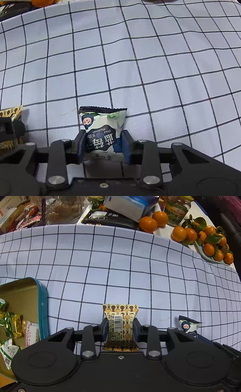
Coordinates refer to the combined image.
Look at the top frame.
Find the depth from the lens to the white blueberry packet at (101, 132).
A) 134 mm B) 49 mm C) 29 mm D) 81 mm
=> A) 134 mm
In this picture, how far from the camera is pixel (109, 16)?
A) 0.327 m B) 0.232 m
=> B) 0.232 m
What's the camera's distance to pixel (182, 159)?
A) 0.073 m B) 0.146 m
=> A) 0.073 m
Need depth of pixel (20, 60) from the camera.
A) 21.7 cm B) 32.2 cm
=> A) 21.7 cm
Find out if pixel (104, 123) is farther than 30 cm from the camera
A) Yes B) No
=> B) No
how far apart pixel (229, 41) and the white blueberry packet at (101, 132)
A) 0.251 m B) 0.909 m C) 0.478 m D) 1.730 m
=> A) 0.251 m
